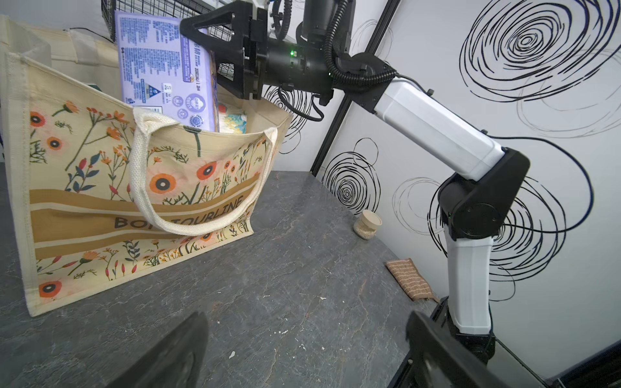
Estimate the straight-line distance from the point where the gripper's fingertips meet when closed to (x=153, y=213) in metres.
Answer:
0.239

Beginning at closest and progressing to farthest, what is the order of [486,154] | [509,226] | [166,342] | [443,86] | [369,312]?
[166,342] → [486,154] → [369,312] → [509,226] → [443,86]

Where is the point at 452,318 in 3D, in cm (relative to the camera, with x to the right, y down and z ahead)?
(29.1, 23.1, 43.8)

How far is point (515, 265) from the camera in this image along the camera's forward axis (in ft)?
2.016

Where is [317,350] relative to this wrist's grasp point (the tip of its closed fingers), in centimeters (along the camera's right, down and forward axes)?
(1.7, 21.7, 30.7)

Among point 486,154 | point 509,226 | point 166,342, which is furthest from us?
point 509,226

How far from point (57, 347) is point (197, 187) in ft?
0.811

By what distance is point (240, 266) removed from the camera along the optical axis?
472 millimetres

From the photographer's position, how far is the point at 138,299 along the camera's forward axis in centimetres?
34.6

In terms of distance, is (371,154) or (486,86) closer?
(486,86)

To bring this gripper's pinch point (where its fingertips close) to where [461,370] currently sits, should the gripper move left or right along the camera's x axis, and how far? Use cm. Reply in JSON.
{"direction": "right", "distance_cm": 4.4}

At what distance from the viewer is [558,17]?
21.02 inches

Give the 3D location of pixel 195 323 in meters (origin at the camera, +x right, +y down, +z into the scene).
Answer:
(-0.044, 0.047, 0.085)

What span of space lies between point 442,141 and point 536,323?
64.9 cm

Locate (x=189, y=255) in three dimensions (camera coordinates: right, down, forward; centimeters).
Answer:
(-24.0, 11.2, 44.1)

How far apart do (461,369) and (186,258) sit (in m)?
0.474

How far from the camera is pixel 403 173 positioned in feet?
2.672

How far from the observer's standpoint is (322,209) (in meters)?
0.819

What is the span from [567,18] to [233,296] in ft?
3.184

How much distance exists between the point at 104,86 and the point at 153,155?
200 mm

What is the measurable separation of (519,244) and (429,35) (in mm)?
675

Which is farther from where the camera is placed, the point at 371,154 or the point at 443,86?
the point at 371,154

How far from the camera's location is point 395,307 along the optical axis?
1.895ft

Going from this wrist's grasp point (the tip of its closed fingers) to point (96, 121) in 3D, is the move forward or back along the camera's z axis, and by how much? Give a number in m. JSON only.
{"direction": "forward", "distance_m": 0.123}

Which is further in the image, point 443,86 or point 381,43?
point 381,43

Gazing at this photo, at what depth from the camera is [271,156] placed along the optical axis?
1.270 ft

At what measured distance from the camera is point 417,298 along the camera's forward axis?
2.070 feet
